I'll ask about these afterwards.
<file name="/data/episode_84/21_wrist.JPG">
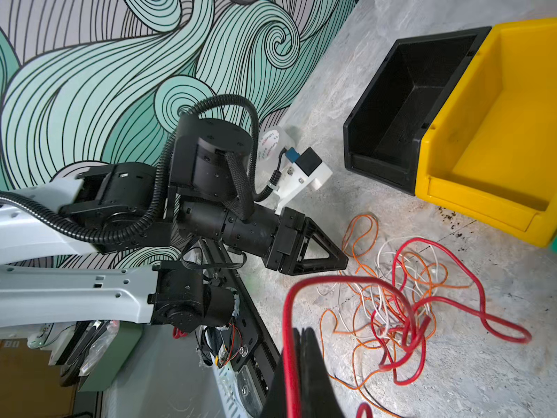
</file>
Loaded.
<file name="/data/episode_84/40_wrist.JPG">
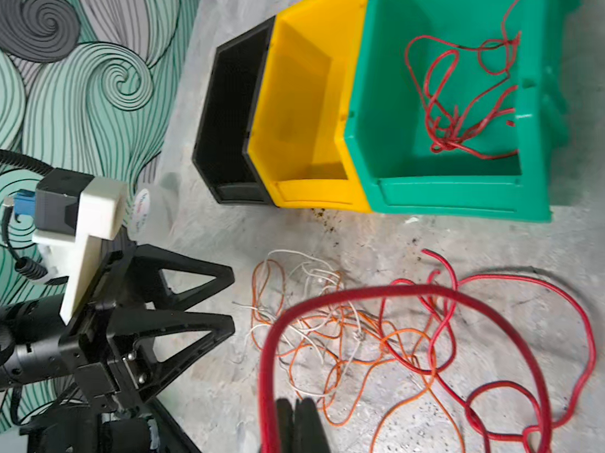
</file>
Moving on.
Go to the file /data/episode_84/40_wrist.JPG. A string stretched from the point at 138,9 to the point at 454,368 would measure 817 mm.
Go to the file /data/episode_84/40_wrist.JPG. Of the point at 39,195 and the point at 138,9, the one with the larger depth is the point at 138,9.
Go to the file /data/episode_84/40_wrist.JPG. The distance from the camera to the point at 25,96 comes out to 624 mm.
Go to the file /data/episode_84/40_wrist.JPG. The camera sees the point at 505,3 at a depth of 275 mm.
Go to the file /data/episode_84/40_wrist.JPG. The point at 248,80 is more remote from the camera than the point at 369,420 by 182 mm.
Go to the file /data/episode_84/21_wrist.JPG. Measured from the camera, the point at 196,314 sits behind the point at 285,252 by 124 mm.
